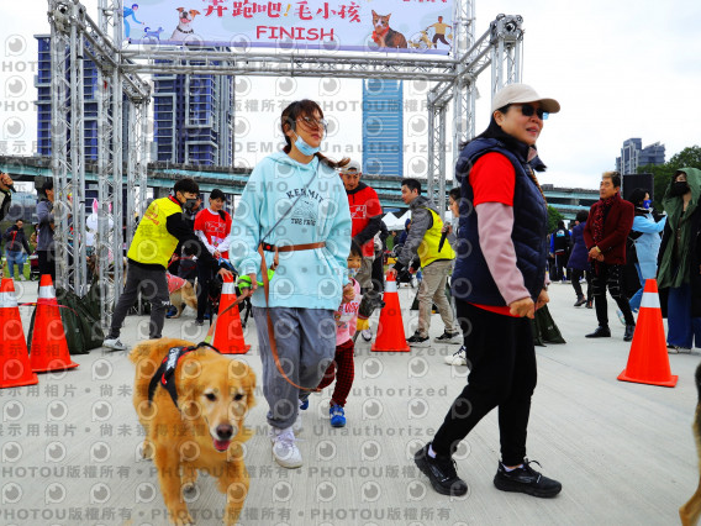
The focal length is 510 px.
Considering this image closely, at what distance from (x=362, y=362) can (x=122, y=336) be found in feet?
12.5

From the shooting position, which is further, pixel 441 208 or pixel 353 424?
pixel 441 208

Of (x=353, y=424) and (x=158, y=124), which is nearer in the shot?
(x=353, y=424)

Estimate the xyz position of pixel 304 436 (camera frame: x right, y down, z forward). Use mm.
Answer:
(-313, 1172, 3429)

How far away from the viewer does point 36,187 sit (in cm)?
864

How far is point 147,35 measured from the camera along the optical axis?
29.7 feet

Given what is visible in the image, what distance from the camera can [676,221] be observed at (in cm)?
633

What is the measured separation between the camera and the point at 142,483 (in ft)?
8.64

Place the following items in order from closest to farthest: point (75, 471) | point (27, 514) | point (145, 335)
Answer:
point (27, 514)
point (75, 471)
point (145, 335)

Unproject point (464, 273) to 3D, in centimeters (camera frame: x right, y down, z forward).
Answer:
(58, 5, 262)

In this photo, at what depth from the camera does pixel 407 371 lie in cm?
541

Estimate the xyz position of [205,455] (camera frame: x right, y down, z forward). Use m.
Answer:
(-0.62, 0.82, 2.15)

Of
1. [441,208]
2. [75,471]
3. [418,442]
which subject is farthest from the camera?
[441,208]

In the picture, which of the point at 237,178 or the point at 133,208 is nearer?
the point at 133,208

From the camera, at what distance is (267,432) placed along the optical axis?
11.3 feet

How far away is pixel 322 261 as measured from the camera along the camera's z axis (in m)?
2.90

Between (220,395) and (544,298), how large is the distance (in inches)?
69.8

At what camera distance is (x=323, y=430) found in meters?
3.57

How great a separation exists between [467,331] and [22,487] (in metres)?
2.42

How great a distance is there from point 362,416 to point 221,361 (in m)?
2.03

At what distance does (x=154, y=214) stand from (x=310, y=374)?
4074 mm

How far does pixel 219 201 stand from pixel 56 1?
3.57m

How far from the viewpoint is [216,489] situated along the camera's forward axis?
8.46ft
